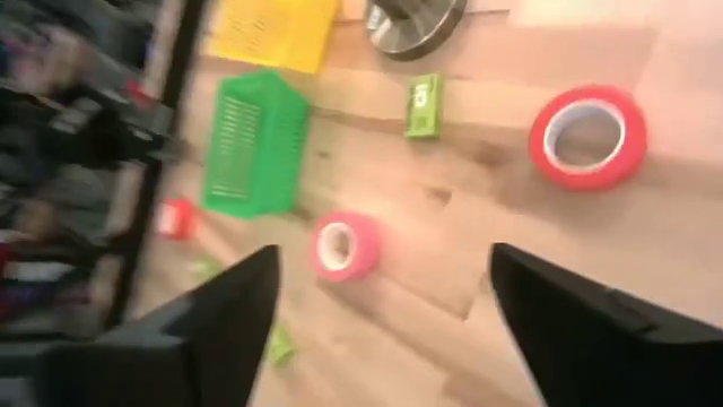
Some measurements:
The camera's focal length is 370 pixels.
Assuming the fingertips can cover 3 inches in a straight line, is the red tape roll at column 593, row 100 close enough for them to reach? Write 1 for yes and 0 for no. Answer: 0
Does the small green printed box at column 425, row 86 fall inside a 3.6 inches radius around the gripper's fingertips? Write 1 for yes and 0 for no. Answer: 0
